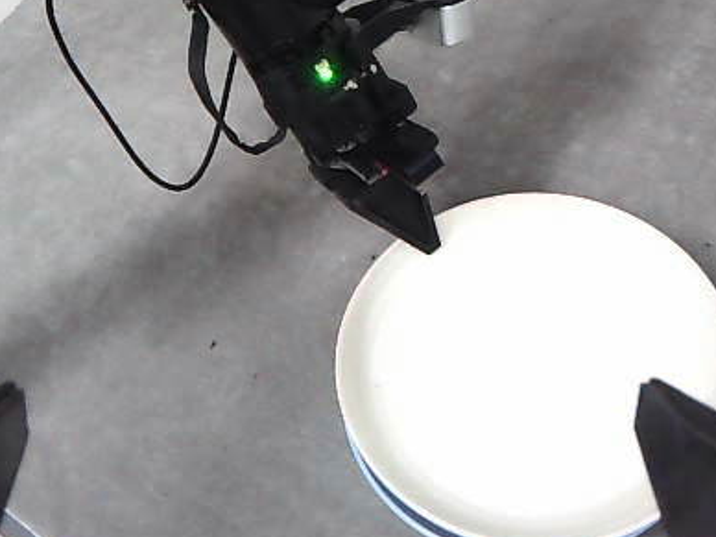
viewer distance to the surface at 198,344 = 55.6 cm
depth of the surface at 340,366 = 48.6 cm
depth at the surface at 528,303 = 49.4 cm
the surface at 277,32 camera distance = 38.9 cm
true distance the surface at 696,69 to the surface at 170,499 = 43.7 cm
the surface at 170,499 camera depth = 50.4 cm
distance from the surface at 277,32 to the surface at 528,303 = 21.9 cm
